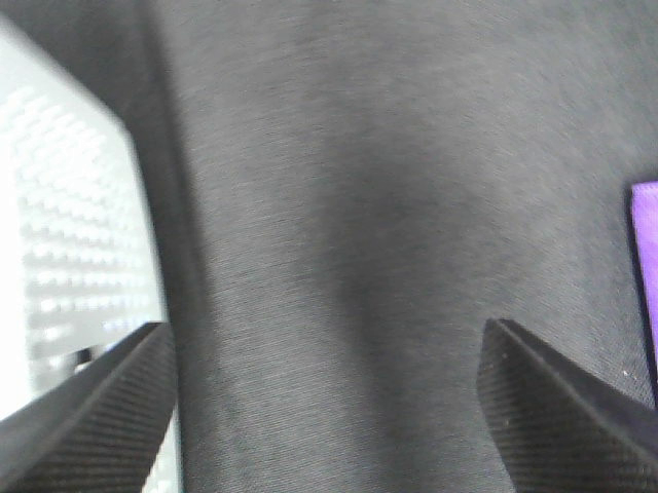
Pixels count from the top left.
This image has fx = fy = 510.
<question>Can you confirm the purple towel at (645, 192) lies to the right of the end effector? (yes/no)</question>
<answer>Yes.</answer>
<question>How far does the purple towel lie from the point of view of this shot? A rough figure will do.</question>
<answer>Approximately 295 mm.</answer>
